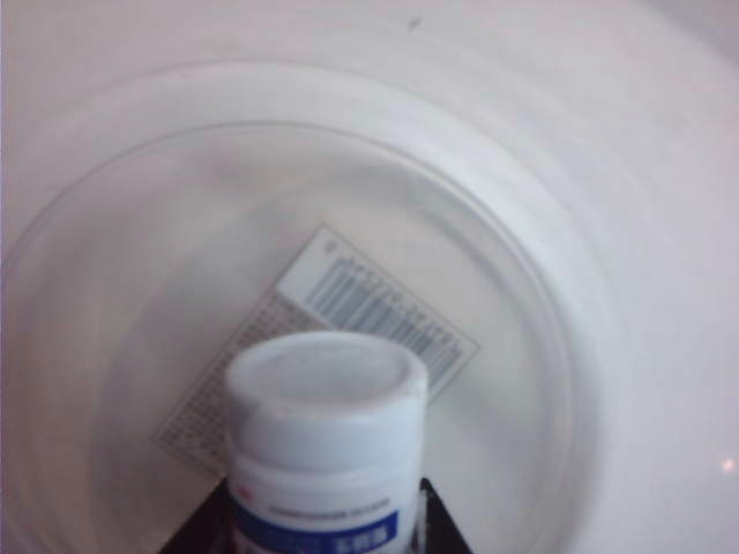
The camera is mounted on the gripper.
Q: Is there a barcode label in this image? Answer yes or no.
A: yes
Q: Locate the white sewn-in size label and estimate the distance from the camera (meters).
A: This photo doesn't show any white sewn-in size label.
Q: is there a bottle here
Answer yes or no.
A: yes
